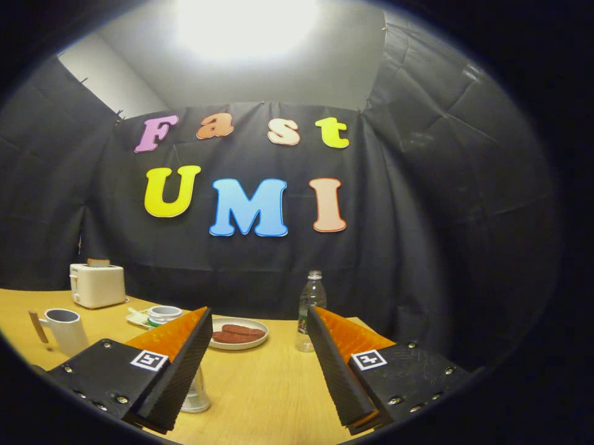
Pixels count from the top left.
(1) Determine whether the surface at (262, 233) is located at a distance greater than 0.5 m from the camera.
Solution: yep
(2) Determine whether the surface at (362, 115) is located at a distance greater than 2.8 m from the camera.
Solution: nope
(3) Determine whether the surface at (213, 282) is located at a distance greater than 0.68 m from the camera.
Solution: yep
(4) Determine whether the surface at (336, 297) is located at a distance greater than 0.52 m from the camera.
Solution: yep
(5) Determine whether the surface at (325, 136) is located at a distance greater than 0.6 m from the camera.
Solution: yep
